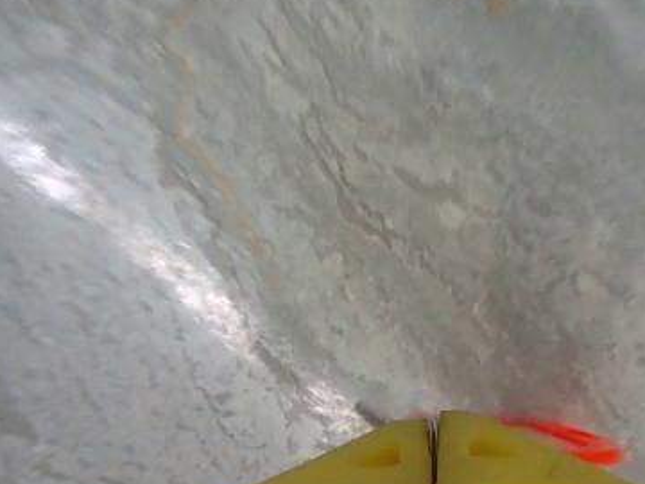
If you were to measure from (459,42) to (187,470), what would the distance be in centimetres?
9.6

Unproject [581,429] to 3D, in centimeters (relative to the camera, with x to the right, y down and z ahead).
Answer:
(5.1, 3.7, 13.4)

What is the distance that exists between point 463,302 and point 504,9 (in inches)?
2.13

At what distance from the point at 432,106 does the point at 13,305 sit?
8.6 centimetres

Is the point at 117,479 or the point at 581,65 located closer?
the point at 581,65

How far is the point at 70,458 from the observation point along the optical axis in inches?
5.72

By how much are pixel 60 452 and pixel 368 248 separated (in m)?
0.07

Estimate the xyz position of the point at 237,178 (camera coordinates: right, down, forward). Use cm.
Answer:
(-1.5, -1.2, 13.0)

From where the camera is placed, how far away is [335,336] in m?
0.14

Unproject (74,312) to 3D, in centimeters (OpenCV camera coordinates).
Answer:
(-4.5, 1.3, 13.9)

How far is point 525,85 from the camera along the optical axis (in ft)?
0.40

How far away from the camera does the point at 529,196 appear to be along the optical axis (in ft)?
0.41

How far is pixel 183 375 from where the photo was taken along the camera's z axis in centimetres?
13.9

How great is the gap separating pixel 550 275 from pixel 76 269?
88mm

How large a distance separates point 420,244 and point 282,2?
0.05 meters

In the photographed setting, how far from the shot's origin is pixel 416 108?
4.86 inches

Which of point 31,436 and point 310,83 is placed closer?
point 310,83

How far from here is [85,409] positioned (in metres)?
0.14

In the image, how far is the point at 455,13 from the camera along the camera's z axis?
119 millimetres

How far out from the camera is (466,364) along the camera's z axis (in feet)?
0.44
